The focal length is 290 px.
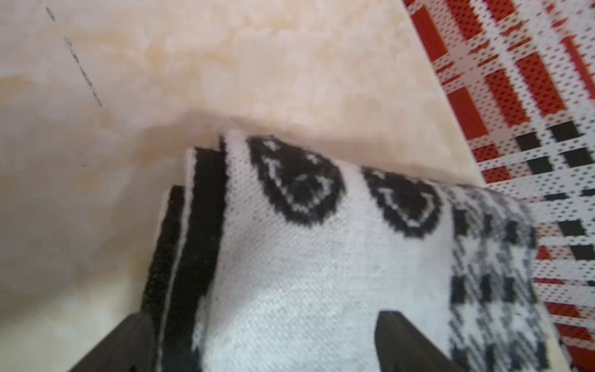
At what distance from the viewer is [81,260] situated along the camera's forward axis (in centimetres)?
13.3

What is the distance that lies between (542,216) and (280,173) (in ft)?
1.319

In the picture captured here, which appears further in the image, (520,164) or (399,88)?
(520,164)

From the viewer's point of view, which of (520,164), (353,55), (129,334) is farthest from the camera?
(520,164)

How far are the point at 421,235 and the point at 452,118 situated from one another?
214 mm

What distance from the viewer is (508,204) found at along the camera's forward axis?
0.277 metres

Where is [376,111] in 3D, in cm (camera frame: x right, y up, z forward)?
(7.2, 6.7, 27.9)

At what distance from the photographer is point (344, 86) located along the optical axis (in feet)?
0.856

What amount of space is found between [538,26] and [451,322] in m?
0.334

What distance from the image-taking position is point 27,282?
12.0 cm

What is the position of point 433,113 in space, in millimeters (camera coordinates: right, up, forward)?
(148, 76, 337)

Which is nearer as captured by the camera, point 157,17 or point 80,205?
point 80,205

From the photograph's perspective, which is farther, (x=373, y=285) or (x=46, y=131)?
(x=373, y=285)

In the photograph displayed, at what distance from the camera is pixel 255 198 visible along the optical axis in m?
0.144

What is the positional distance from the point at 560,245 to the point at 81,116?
0.521 meters

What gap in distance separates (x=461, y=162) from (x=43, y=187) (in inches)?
14.83

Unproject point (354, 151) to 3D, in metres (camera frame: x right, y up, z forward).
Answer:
(0.046, 0.029, 0.253)

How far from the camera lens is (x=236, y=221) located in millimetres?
136

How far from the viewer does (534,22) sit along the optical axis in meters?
0.351

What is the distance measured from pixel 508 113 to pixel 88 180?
464 millimetres

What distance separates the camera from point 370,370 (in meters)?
0.169

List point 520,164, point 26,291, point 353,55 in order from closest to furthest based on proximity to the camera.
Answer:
point 26,291, point 353,55, point 520,164

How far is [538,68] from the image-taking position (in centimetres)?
36.3
